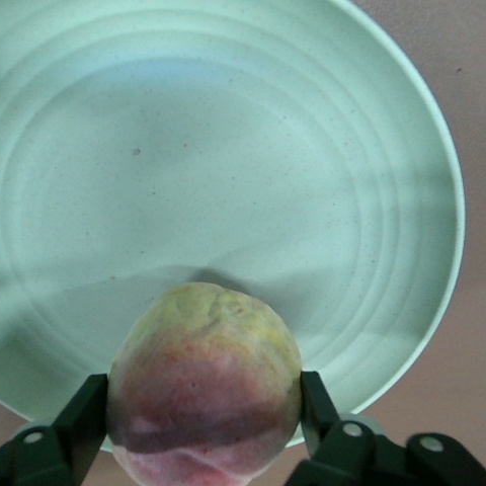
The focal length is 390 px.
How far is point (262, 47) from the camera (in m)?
0.139
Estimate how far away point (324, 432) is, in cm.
11.8
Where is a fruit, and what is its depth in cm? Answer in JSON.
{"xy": [204, 405], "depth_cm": 12.3}
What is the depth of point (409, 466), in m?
0.101
